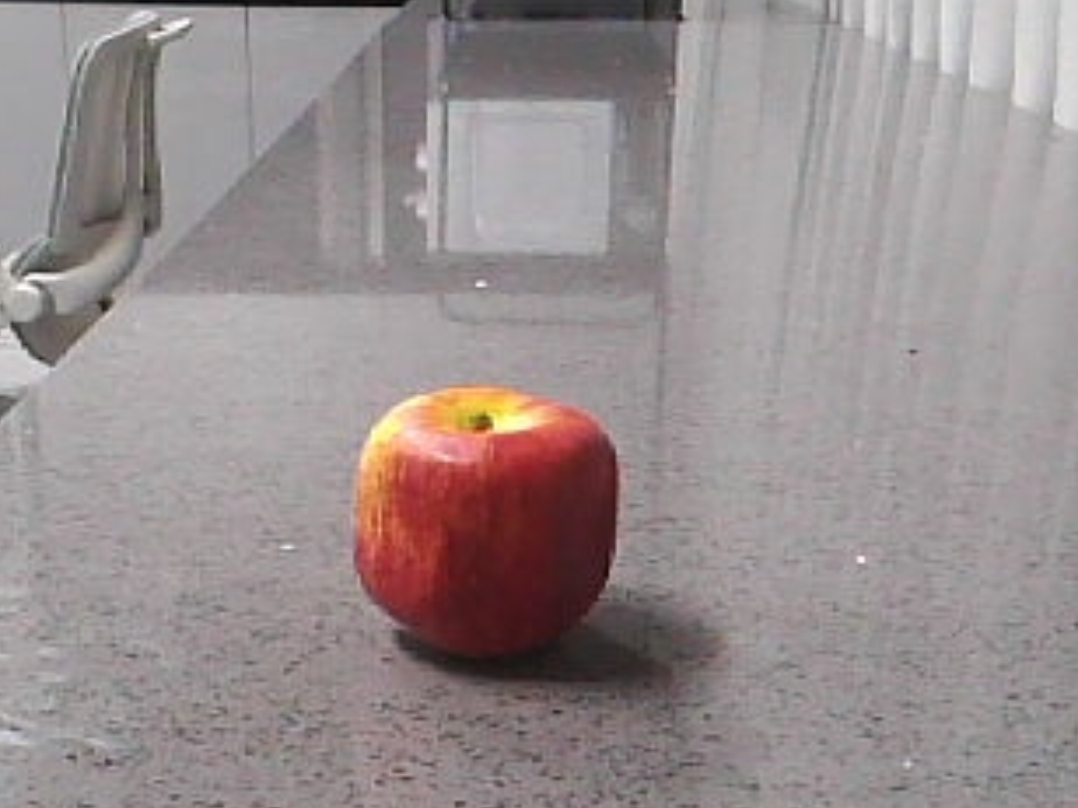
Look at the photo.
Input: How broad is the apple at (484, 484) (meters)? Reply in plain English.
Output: The estimated width of the apple at (484, 484) is 0.069 meters.
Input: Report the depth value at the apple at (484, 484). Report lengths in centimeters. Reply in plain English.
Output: The apple at (484, 484) sits 44.2 centimeters from the camera.
